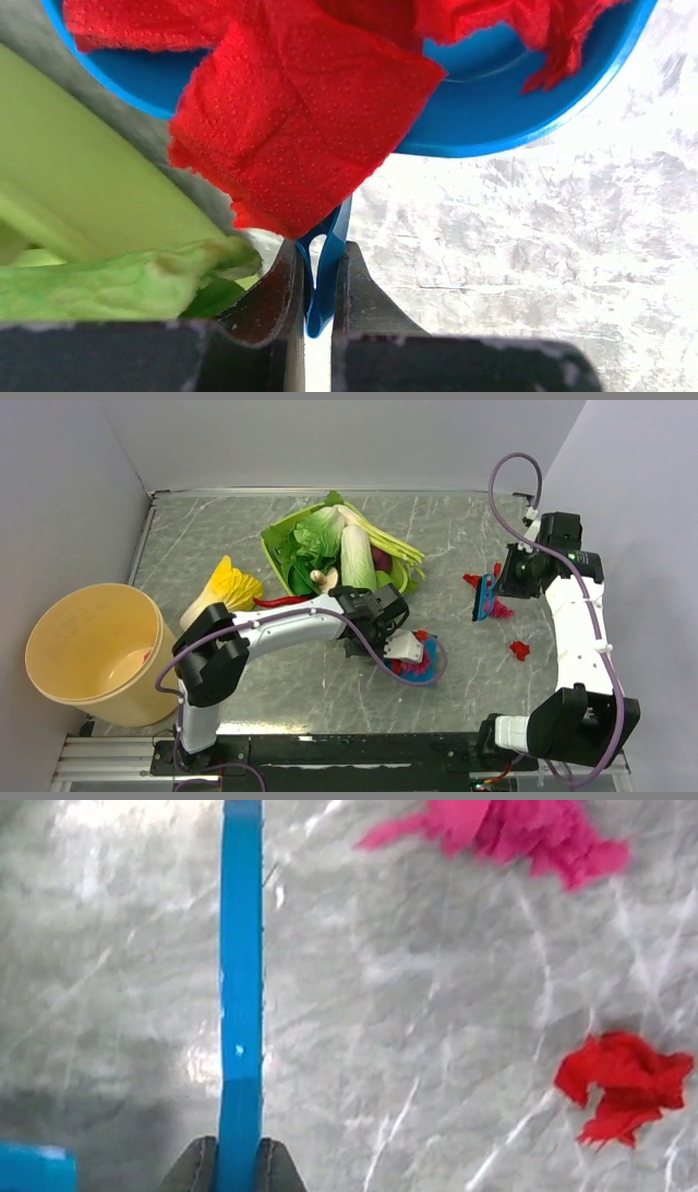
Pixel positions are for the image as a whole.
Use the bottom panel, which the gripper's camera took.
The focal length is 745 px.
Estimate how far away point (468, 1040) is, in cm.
31.7
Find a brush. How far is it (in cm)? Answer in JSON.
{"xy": [240, 993], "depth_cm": 14.4}
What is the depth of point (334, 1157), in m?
0.348
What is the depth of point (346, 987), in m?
0.322
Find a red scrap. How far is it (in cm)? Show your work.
Location: (623, 1083)
Opposite edges: (558, 1074), (682, 1107)
Apparent span = √((682 - 558)² + (1107 - 1074)²) = 128 px
Physical span ≈ 4.9 cm
Depth = focal length × physical span / apparent span = 745 × 4.9 / 128 = 28.5 cm
